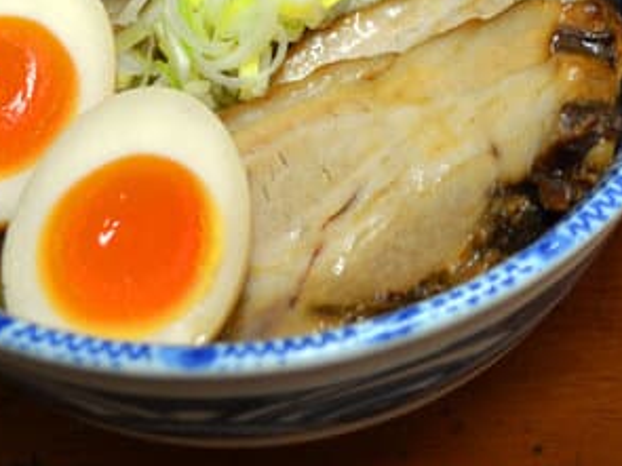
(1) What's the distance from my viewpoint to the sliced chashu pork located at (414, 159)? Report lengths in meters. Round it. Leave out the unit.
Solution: 0.42
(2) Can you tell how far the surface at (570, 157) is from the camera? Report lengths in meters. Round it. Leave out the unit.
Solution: 0.42
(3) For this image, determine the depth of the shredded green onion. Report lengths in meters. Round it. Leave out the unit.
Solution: 0.45
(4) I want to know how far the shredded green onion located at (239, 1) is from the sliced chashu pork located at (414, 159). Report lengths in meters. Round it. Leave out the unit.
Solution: 0.06
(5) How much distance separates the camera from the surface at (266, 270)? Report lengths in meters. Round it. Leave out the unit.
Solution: 0.41
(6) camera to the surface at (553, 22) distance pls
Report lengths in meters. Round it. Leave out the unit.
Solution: 0.43
